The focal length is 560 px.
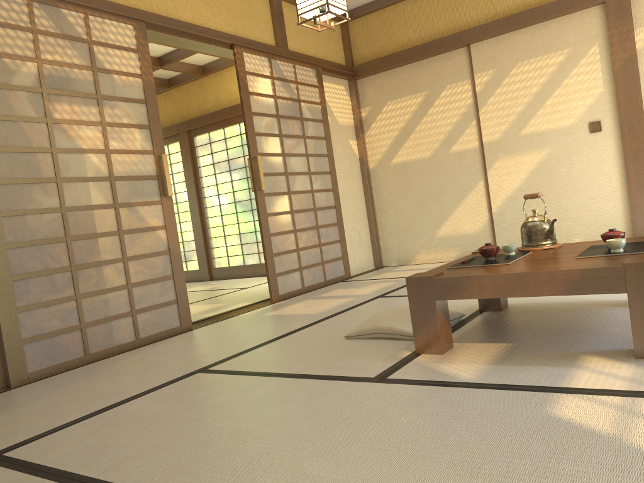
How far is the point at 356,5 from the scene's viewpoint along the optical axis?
6.30 meters

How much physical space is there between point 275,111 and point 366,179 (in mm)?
1728

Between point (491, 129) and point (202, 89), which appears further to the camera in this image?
point (202, 89)

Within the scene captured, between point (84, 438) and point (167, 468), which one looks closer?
point (167, 468)

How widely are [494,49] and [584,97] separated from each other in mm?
1020

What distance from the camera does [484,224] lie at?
592cm

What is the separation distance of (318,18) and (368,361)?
200 cm

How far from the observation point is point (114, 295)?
3.62 metres

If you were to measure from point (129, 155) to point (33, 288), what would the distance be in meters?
1.11

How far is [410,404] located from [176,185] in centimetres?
723

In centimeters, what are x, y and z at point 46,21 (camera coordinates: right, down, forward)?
(-169, -135, 342)

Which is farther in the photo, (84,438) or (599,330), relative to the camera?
(599,330)

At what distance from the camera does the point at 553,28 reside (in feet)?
17.4

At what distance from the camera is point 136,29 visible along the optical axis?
13.0 ft

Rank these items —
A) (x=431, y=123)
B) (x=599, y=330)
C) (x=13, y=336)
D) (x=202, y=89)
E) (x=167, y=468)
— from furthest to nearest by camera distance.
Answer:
1. (x=202, y=89)
2. (x=431, y=123)
3. (x=13, y=336)
4. (x=599, y=330)
5. (x=167, y=468)

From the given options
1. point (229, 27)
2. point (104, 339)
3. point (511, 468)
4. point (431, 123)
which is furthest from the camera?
point (431, 123)

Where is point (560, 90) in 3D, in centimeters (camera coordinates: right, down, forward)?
(228, -145, 533)

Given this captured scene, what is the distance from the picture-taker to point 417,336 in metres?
2.50

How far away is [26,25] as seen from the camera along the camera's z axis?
331 cm

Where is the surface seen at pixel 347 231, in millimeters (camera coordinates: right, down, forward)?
(283, -108, 6196)

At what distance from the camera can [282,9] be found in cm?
552

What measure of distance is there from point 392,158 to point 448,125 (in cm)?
75

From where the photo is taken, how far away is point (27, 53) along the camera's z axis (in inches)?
130
